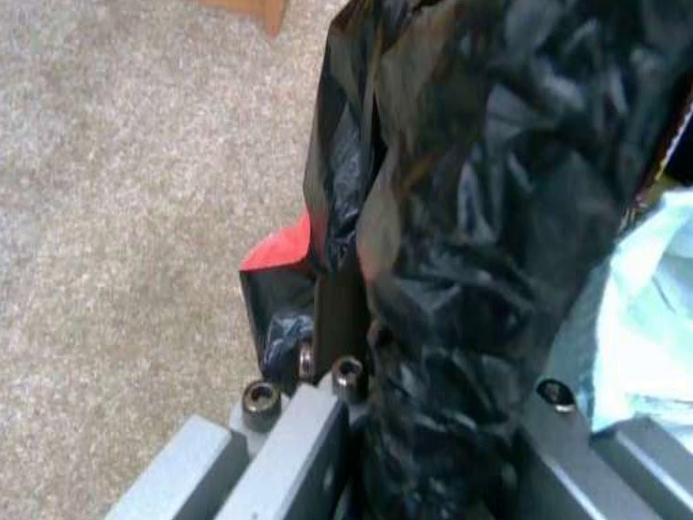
Query: How far off is the surface at x=113, y=190 from the surface at x=75, y=230?
Result: Approx. 4.1cm.
Query: So how far away from us is the surface at x=177, y=111 in this picture?
Result: Approx. 42.6cm.
Query: In this picture, how far from the camera is the surface at x=81, y=0?
Result: Approx. 45.3cm.
Query: Give the 3D distance separating the surface at x=185, y=262 and the surface at x=177, y=111.
Result: Approx. 12.4cm.
Query: Is the surface at x=170, y=139 less than 80cm from the camera? Reply YES or NO.
Result: YES.
Query: Distance of the surface at x=185, y=262 from the lens?
Result: Approx. 37.5cm.
